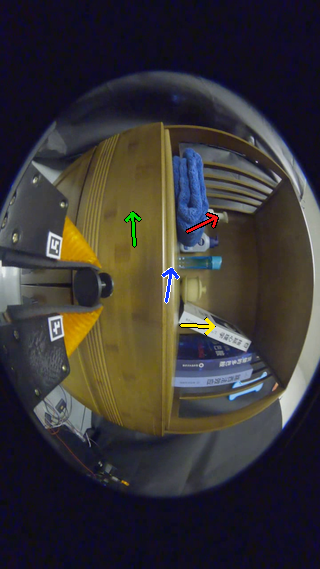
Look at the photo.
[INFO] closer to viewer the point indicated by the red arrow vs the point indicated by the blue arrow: the point indicated by the blue arrow
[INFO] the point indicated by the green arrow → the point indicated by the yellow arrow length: 31.4 centimeters
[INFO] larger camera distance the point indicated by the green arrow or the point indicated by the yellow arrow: the point indicated by the yellow arrow
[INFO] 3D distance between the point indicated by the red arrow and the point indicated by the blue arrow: 37.2 centimeters
